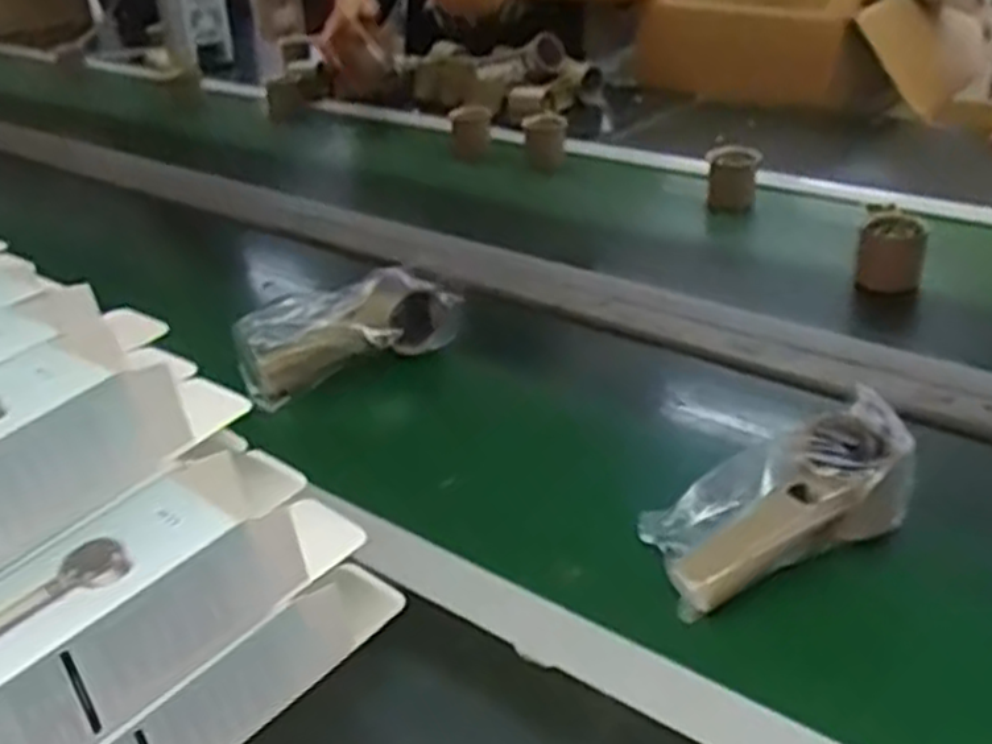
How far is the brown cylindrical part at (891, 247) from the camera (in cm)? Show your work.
Edges: (891, 210), (891, 294)
True span ~ 7.8 cm
Span in the image = 294 - 210 = 84 px
Focal length ~ 990 px
Distance = focal length * true span / span in the image = 990 * 7.8 / 84 = 91.9 cm
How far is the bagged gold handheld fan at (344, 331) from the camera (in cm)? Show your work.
Edges: (242, 378), (460, 295)
True span ~ 19.5 cm
Span in the image = sqrt((460 - 242)**2 + (378 - 295)**2) = 233 px
Distance = focal length * true span / span in the image = 990 * 19.5 / 233 = 82.9 cm
